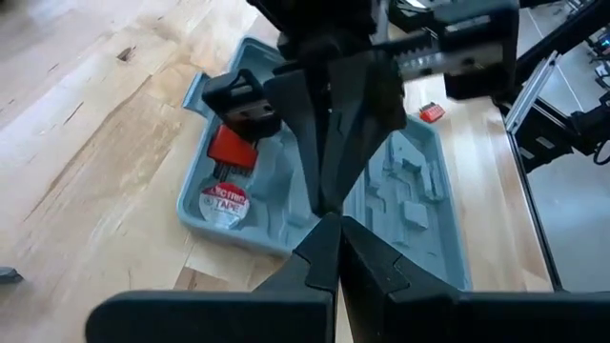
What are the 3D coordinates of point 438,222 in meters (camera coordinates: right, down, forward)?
(0.134, 0.049, 0.314)

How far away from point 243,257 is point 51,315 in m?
0.104

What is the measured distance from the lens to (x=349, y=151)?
15.5 cm

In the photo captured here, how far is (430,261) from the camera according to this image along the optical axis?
28.9cm

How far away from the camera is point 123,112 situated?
0.224 meters

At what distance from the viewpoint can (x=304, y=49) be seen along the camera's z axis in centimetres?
17.1

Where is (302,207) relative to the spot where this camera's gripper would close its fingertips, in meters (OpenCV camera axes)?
(-0.014, 0.007, 0.139)

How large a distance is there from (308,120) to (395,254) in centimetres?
10.4

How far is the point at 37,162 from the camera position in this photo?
0.183 meters

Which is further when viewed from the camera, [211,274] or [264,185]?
[264,185]

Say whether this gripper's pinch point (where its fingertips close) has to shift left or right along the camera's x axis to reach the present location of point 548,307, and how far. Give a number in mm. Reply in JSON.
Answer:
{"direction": "right", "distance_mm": 17}

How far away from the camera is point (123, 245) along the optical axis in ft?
0.600

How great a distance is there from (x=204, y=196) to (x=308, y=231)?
83 millimetres

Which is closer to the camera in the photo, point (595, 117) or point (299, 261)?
point (299, 261)

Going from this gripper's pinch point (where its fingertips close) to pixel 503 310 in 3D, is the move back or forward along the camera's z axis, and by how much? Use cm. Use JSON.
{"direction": "back", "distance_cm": 7.5}

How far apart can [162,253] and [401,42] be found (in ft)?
0.608

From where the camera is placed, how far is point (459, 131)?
1.482 ft

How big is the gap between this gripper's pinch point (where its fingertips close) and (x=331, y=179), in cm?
4.1

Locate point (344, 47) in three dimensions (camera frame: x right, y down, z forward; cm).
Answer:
(2.0, -6.8, 16.5)

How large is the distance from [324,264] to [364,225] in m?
0.205

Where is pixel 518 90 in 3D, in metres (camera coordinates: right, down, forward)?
(0.389, -0.156, 0.564)

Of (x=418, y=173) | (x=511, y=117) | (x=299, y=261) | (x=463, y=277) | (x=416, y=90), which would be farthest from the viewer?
(x=511, y=117)

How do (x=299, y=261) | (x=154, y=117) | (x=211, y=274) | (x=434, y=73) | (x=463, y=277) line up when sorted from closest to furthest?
(x=299, y=261) → (x=434, y=73) → (x=211, y=274) → (x=154, y=117) → (x=463, y=277)

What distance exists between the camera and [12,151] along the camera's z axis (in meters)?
0.181

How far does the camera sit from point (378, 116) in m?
0.177

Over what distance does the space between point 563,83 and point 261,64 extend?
158.63 inches

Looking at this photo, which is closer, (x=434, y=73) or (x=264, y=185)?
(x=434, y=73)
